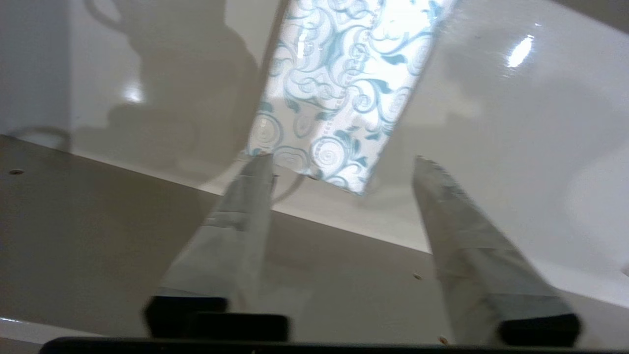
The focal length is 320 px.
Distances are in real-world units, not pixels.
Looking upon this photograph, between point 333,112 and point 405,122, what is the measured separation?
86 mm

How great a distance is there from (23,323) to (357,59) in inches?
9.50

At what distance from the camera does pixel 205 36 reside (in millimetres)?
252

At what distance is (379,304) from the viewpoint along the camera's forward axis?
0.255 m

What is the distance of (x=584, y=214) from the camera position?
344 mm

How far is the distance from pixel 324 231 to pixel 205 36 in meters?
0.203

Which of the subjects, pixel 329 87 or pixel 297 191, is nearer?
pixel 329 87

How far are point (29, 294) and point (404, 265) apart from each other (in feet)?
0.922

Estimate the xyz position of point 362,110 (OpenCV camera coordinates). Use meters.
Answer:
(0.034, -0.053, 0.237)

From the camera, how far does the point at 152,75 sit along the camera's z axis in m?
0.265

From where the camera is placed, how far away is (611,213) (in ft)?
1.131

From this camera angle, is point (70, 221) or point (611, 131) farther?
point (611, 131)

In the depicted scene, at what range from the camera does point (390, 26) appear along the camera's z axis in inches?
8.33

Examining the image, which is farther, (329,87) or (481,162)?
(481,162)

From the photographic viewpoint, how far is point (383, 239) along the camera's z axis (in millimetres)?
341

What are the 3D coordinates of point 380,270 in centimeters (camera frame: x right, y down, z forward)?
(6.0, 8.1, 29.5)

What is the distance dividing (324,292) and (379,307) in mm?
46

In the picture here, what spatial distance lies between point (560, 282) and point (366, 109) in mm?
343

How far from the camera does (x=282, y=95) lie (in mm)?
234

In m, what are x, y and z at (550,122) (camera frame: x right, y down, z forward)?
(0.221, -0.056, 0.298)

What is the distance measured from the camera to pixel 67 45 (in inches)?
9.93
